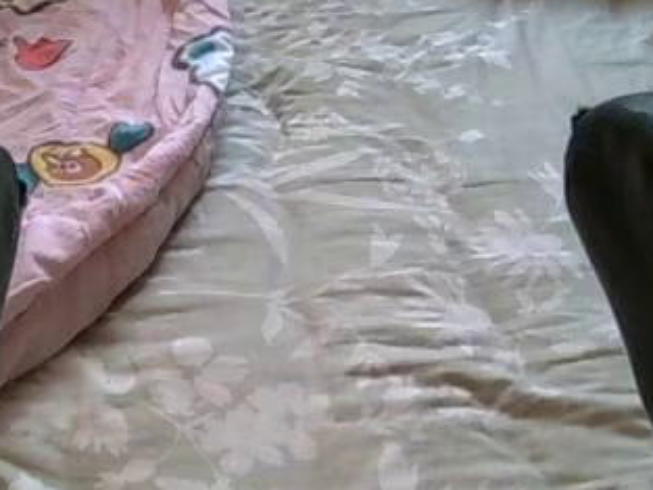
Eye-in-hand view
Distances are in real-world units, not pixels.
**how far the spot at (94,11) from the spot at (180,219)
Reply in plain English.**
That's roughly 35.1 cm.

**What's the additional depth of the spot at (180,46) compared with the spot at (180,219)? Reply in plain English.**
Just about 15.6 cm.

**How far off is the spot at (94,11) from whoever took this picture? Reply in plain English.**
I'd say 90.0 cm.

